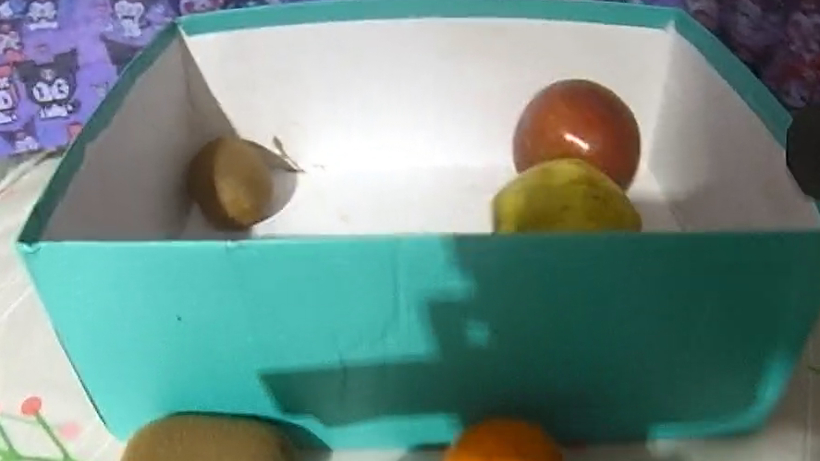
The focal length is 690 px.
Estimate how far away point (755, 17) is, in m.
0.34
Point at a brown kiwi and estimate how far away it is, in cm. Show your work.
Position in the image: (228, 176)
Edge pixels: (187, 182), (272, 182)
Apparent span = 272 - 187 = 85 px
Real span ~ 4.9 cm
Distance = focal length * real span / apparent span = 690 * 4.9 / 85 = 39.8 cm
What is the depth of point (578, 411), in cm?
24.8
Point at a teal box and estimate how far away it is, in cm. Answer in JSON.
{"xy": [373, 314], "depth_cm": 21.6}
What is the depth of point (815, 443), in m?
0.25
